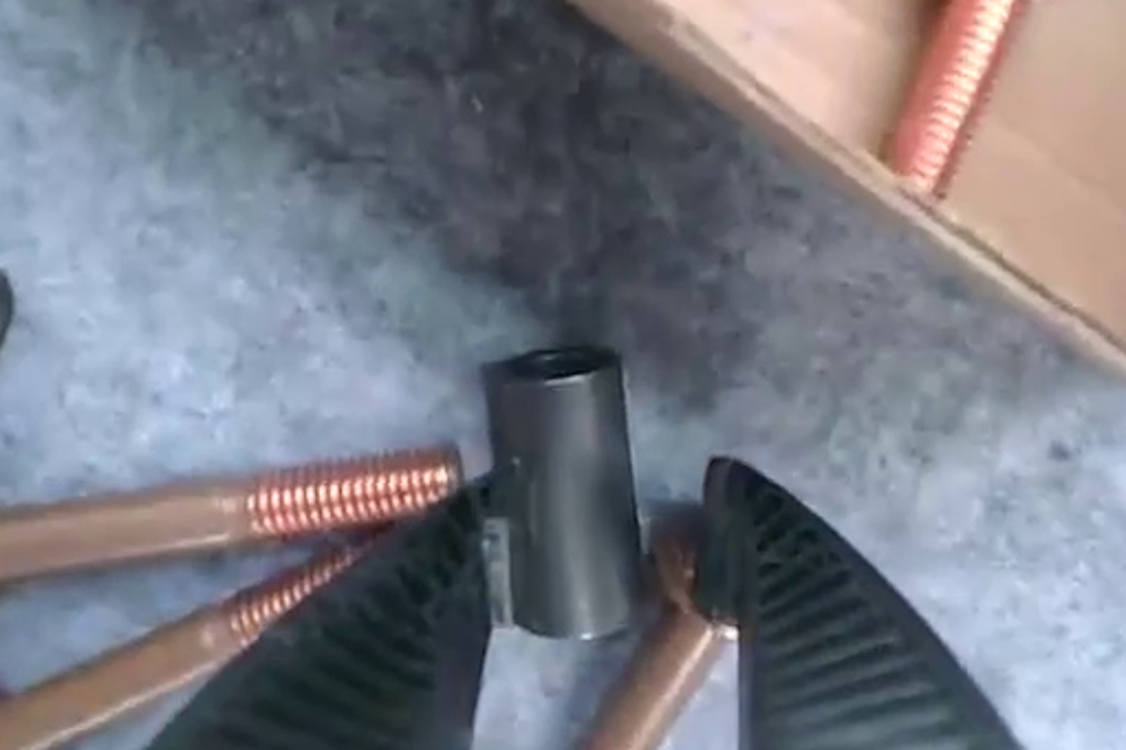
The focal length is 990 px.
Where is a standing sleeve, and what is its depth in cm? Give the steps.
Pixel: (558, 437)
Opposite edges: (542, 350), (573, 637)
Size in the image = sqrt((573 - 542)**2 + (637 - 350)**2) = 289 px
Real size ~ 3.3 cm
Distance from the camera = focal length * real size / size in the image = 990 * 3.3 / 289 = 11.3 cm
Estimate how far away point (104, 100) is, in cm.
12.3
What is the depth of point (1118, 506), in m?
0.138
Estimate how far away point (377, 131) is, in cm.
12.5
